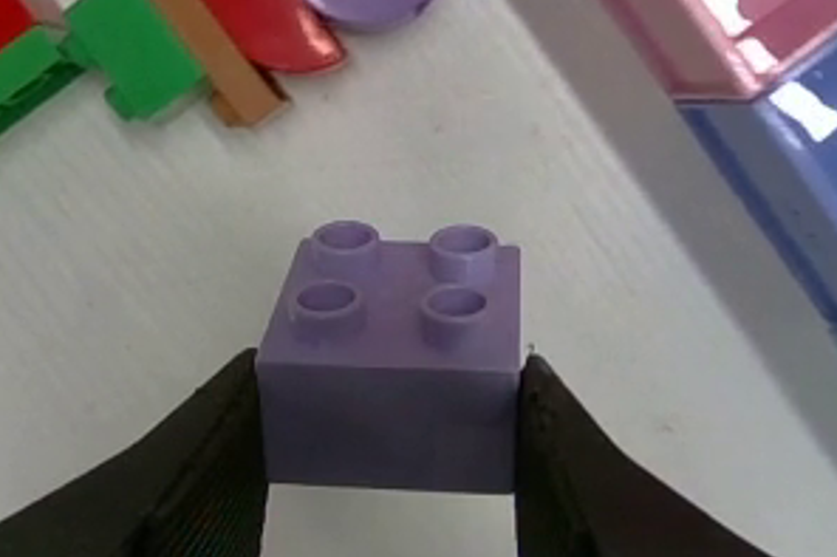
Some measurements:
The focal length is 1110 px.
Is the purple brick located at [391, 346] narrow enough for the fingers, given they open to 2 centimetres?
No.
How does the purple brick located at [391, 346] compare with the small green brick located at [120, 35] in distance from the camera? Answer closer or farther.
Closer.
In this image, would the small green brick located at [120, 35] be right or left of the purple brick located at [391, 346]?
Left.
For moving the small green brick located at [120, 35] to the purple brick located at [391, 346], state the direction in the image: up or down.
Down.
